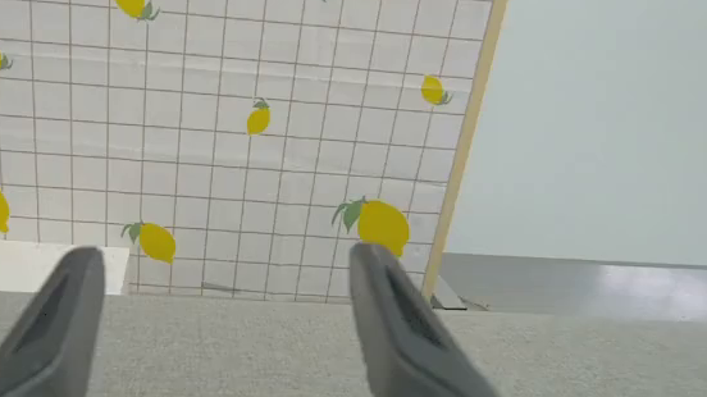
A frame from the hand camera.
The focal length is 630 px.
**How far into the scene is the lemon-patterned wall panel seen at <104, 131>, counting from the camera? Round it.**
Depth: 82 centimetres.

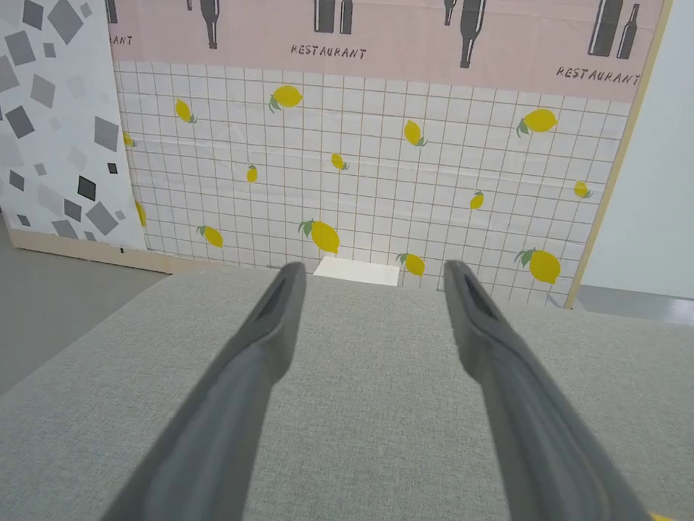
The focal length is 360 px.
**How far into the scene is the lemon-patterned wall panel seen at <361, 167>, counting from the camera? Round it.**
Depth: 90 centimetres.

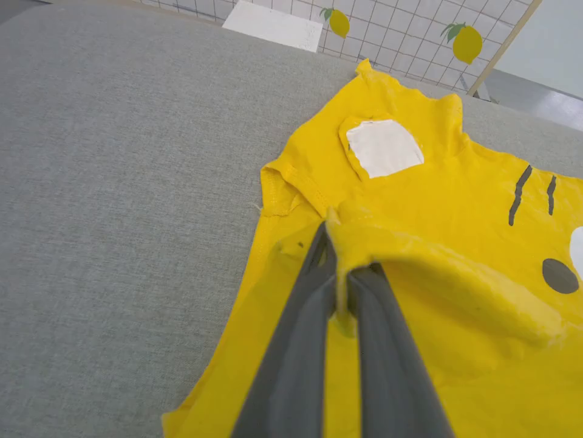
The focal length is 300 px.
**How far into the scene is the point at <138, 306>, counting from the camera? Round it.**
Depth: 18 centimetres.

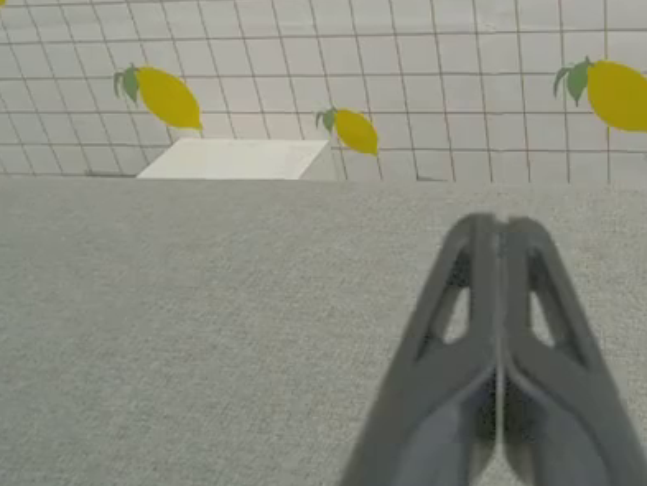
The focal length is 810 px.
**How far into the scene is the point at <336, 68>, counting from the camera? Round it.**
Depth: 101 centimetres.

